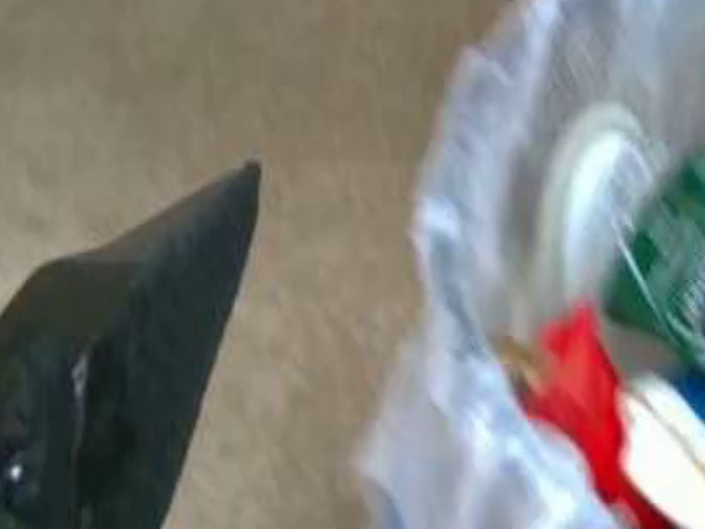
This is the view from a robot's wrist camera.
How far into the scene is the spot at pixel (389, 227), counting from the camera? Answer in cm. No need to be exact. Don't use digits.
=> Sixty-three centimetres
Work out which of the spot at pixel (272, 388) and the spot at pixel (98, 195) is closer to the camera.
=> The spot at pixel (272, 388)
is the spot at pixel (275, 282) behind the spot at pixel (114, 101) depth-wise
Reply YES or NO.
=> NO
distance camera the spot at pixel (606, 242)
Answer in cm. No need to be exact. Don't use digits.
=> Twenty-nine centimetres
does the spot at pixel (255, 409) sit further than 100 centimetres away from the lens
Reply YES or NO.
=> NO
